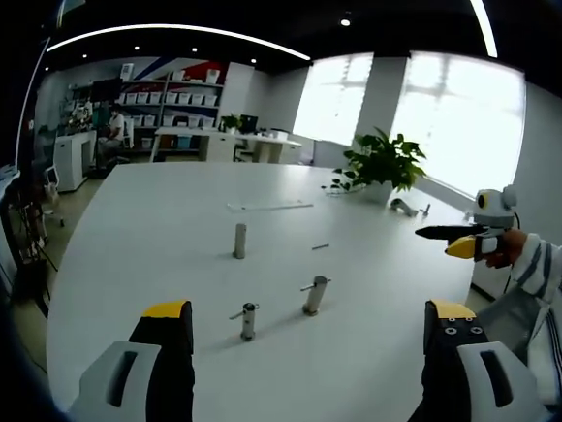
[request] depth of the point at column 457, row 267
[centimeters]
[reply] Depth: 45.0 cm.
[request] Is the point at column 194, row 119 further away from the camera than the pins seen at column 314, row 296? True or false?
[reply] True.
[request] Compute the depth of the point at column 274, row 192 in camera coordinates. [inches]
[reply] Roughly 29.8 in.
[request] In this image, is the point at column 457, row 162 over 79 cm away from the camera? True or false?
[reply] True.
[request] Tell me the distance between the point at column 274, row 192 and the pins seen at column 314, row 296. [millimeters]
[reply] They're about 533 mm apart.
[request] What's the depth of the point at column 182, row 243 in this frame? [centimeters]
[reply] 38.0 cm.
